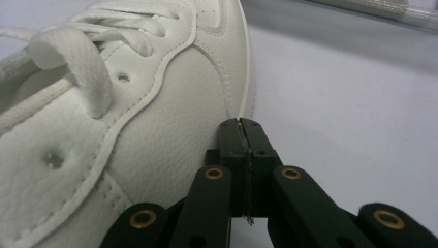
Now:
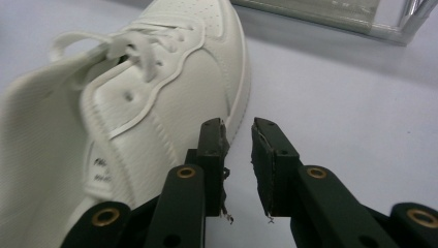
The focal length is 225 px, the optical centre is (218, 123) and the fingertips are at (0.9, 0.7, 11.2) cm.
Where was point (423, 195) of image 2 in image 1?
out of view
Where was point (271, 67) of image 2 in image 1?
[280, 64]
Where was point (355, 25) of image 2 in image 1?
[385, 9]
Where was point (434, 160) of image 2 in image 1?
out of view
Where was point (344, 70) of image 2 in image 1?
[371, 67]
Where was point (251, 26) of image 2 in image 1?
[253, 11]
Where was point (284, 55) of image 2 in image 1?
[296, 48]
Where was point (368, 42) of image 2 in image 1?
[400, 31]
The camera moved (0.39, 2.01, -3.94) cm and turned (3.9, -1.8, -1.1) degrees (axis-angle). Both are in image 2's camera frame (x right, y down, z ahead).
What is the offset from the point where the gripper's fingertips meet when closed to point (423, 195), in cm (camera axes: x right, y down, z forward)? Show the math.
In image 1: out of view, so can't triangulate
Depth by eye ~ 14.7 cm
Right of the camera = (x - centre x) * depth / focal length = (423 - 218) * 14.7 / 225 = 13.4 cm
Down from the camera = (y - centre y) * depth / focal length = (195 - 123) * 14.7 / 225 = 4.7 cm
Offset = (right, down, depth) - fingertips = (13.4, 4.7, 14.7) - (0.9, 0.7, 11.2) = (12.5, 4.0, 3.5) cm
Between the fingers? no
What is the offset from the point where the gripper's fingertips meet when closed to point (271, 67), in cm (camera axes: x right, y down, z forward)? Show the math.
In image 1: (280, 64)
Lens distortion: small
Corrected for the turn = (280, 64) rotated by (-3.9, 1.8, 1.1) degrees = (288, 81)
Disparity in x = 288 - 271 = 17 px
Pixels from centre = 288 - 218 = 70 px
Depth = (focal length * move right - pixels from centre * move ahead) / disparity = (225 * 0.39 - 70 * (-3.94)) / 17 = (87.75 - (-275.8)) / 17 = 363.55 / 17 = 21.4 cm
Right of the camera = (x - centre x) * depth / focal length = (271 - 218) * 21.4 / 225 = 5.0 cm
Down from the camera = (y - centre y) * depth / focal length = (67 - 123) * 21.4 / 225 = -5.3 cm
Offset = (right, down, depth) - fingertips = (5.0, -5.3, 21.4) - (0.9, 0.7, 11.2) = (4.1, -6.0, 10.2) cm
Between the fingers? no
